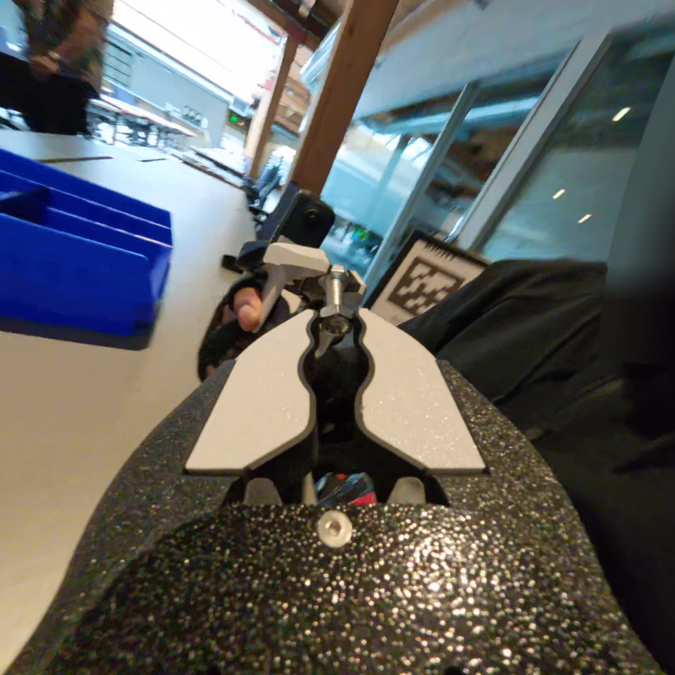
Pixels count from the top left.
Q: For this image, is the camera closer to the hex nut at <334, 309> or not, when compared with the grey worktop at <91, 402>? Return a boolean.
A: True
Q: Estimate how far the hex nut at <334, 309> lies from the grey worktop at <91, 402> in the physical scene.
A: It's about 236 mm.
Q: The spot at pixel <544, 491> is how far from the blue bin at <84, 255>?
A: 348 mm
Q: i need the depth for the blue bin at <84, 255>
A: It's about 252 mm away.
